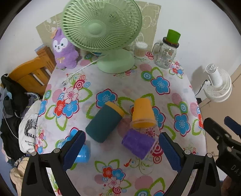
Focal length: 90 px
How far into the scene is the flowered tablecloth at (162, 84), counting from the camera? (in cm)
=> About 35cm
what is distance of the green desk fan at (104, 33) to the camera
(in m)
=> About 0.17m
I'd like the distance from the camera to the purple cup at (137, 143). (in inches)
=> About 8in
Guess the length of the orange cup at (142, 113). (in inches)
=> About 4in
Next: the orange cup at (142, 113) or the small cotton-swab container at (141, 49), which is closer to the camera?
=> The orange cup
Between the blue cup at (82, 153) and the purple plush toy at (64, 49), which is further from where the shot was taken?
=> The purple plush toy
